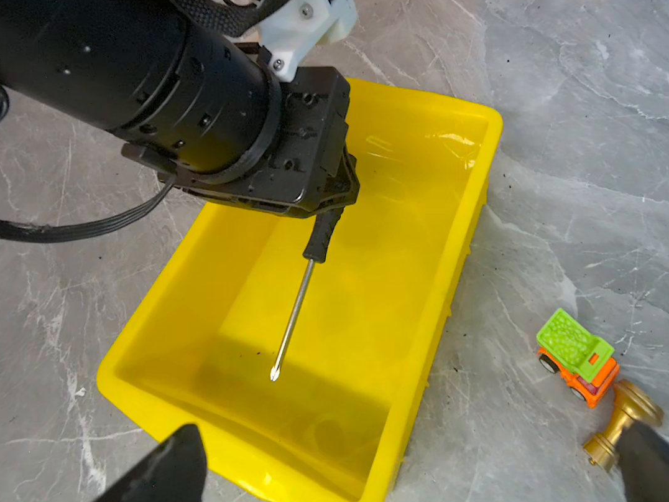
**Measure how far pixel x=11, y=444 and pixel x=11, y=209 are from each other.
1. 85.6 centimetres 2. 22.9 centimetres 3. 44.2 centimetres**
2

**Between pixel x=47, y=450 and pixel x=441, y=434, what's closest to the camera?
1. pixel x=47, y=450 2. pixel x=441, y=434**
2

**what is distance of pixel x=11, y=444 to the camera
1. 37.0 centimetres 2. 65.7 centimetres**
1

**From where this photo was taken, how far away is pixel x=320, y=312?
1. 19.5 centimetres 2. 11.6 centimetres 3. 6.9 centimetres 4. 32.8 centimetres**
4

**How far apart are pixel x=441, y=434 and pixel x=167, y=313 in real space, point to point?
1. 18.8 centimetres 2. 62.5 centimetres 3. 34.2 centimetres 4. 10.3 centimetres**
1

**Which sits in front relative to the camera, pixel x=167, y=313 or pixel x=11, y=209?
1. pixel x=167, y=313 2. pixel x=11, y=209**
1

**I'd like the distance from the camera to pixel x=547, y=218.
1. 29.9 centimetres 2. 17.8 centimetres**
1

